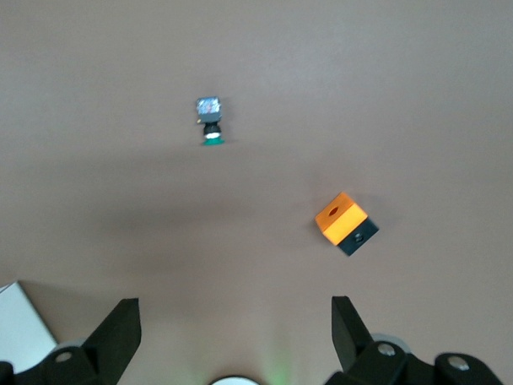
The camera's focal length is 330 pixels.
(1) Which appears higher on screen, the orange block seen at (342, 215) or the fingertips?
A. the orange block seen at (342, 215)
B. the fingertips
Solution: A.
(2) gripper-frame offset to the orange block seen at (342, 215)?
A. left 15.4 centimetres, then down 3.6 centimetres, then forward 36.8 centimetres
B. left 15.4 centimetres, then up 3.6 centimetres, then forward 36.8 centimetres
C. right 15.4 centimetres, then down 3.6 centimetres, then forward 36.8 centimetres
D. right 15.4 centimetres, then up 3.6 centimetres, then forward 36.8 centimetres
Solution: C.
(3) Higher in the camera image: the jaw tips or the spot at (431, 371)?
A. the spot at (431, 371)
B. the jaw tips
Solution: B.
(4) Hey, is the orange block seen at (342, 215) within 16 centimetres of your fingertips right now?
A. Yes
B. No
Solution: B.
